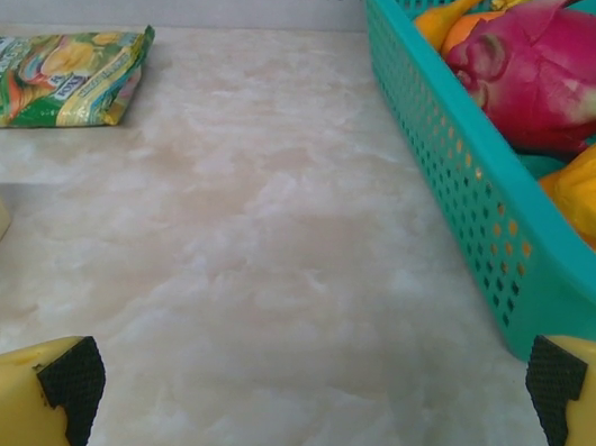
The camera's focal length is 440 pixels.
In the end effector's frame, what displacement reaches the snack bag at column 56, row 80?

19.1 cm to the left; 0.6 cm up; 26.2 cm forward

